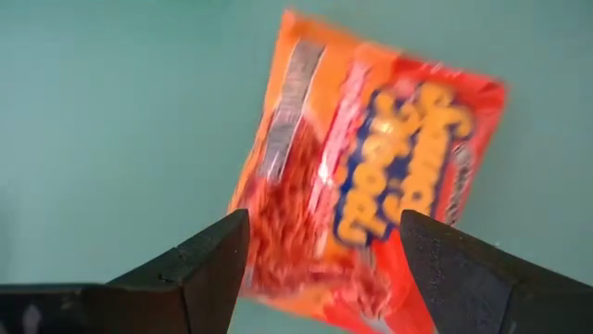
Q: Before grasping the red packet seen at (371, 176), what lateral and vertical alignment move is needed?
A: 2.4 centimeters right and 0.4 centimeters up to line up with the red packet seen at (371, 176).
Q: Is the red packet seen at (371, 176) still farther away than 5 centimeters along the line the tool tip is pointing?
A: No
